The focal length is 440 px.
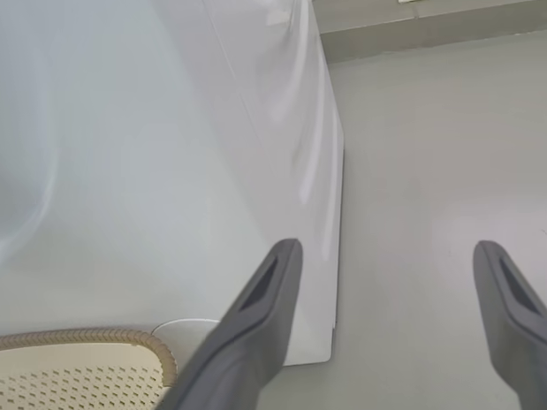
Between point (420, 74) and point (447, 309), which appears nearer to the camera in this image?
point (447, 309)

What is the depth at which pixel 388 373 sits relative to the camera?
45.3cm

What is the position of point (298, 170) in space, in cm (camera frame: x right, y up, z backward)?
(2.4, 3.5, -44.0)

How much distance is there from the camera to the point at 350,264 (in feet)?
1.916

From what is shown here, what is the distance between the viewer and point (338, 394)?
0.456 meters

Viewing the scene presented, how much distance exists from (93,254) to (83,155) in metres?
0.101

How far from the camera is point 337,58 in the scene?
104.4 cm

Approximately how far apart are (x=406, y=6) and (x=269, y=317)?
1.102 m

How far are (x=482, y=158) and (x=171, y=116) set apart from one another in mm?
542

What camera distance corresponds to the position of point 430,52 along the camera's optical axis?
0.949 m

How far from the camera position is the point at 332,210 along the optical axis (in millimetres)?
590

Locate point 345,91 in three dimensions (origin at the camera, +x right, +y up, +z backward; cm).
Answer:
(14.9, 24.4, -92.4)

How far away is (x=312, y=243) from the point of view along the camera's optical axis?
1.462 ft

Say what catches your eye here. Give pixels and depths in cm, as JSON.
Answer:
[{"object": "washer", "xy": [120, 87], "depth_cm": 26.6}]

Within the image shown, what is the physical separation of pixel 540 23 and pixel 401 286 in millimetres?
775

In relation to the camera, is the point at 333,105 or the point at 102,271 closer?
the point at 102,271

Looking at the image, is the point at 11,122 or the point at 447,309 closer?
the point at 11,122

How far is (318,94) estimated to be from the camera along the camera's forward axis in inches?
23.78
